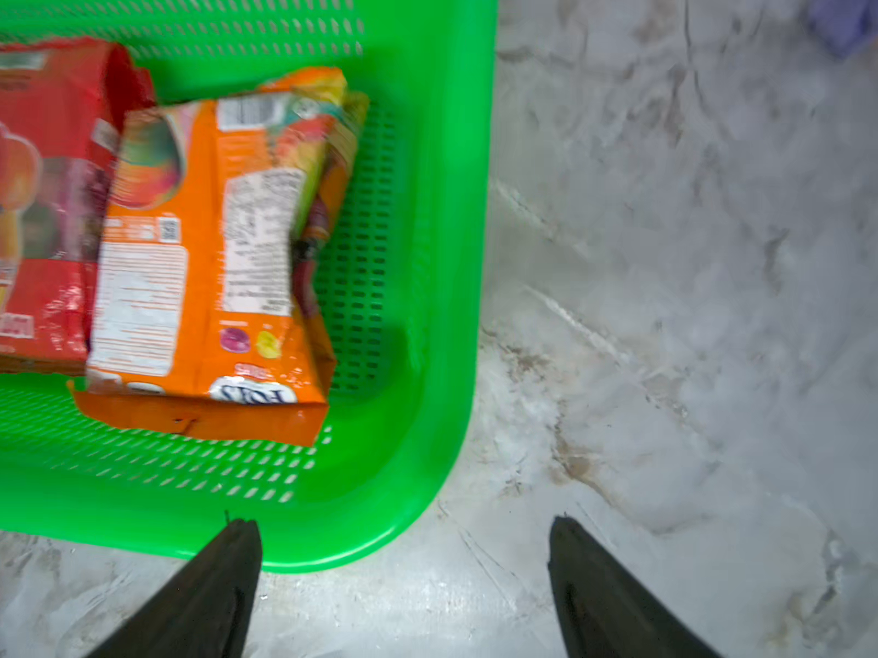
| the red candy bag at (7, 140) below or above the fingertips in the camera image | above |
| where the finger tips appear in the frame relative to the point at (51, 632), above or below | above |
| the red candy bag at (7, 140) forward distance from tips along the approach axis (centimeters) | 15.2 |
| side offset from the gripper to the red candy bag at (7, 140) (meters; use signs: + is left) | 0.213 |
